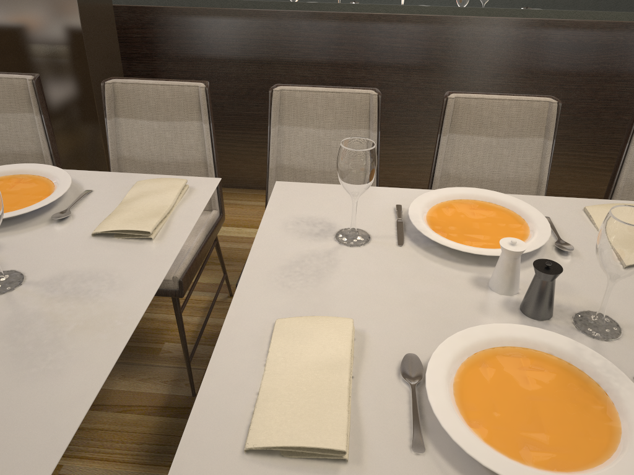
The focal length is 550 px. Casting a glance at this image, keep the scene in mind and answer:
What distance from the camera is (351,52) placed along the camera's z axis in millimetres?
2730

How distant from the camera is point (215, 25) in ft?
8.95

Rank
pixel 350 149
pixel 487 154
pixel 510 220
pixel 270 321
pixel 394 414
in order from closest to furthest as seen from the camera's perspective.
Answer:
pixel 394 414 < pixel 270 321 < pixel 350 149 < pixel 510 220 < pixel 487 154

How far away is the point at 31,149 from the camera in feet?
6.39

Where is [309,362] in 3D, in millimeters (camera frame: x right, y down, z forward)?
(-12, 239, 884)

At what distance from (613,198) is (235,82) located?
6.11ft

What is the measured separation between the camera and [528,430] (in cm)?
77

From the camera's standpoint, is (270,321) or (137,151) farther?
(137,151)

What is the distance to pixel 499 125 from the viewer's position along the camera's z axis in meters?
1.76

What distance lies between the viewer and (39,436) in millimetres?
770

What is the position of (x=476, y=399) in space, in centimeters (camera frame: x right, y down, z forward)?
(24, 28, 82)

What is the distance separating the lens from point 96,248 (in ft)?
3.91

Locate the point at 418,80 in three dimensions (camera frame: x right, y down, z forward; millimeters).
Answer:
(513, -678, 2765)

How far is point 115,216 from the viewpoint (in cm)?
129

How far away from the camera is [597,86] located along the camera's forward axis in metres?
2.70

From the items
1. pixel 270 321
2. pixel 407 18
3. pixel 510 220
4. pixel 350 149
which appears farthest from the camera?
pixel 407 18

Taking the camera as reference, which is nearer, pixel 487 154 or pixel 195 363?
pixel 487 154

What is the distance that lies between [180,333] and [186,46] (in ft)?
5.46

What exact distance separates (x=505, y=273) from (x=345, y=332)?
35 centimetres

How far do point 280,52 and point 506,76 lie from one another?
113 cm

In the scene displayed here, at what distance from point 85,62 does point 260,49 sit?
2.81 feet

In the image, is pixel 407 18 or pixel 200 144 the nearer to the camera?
pixel 200 144

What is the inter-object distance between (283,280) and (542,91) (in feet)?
7.07
